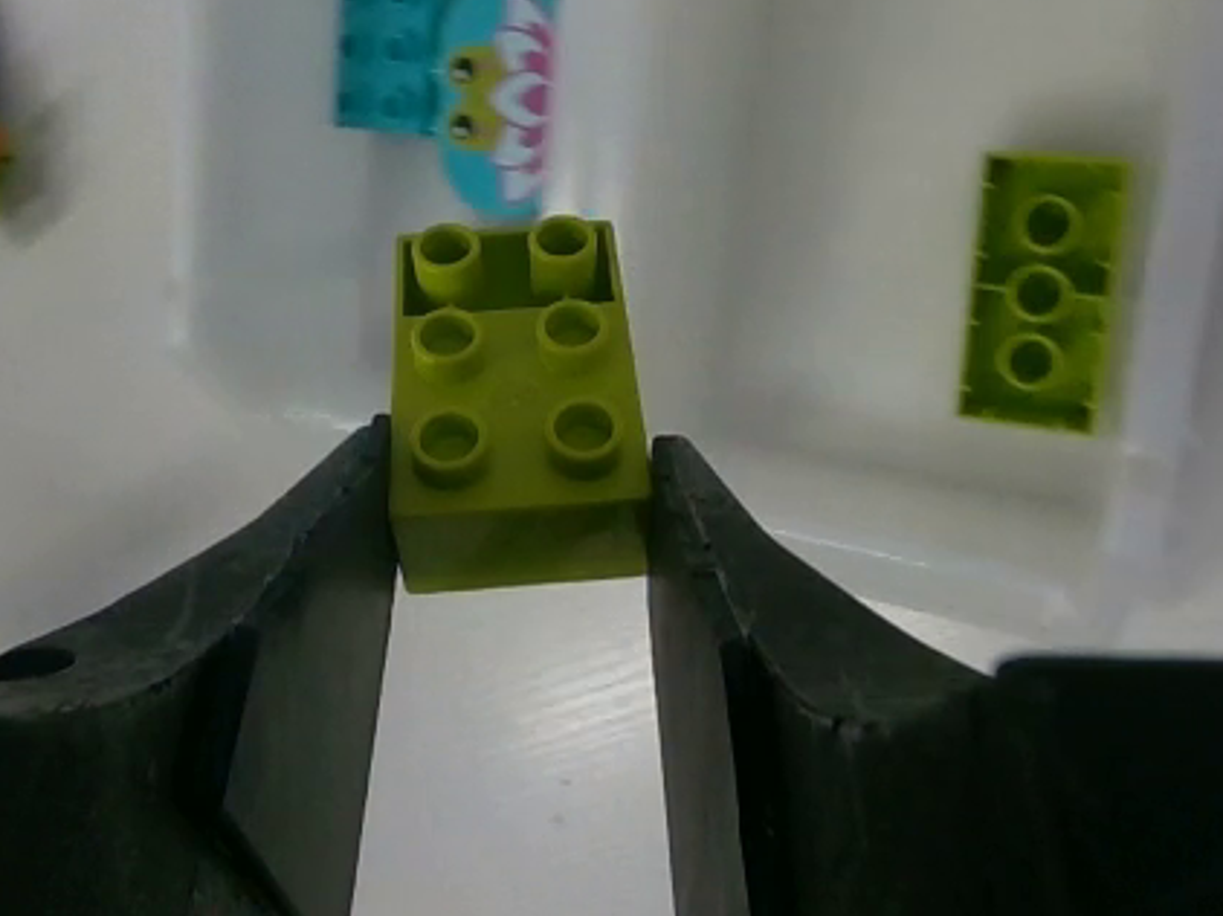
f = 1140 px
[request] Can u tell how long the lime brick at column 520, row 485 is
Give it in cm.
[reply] 4.8
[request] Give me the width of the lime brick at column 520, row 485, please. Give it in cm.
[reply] 3.1
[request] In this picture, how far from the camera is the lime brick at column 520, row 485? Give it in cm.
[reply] 13.4
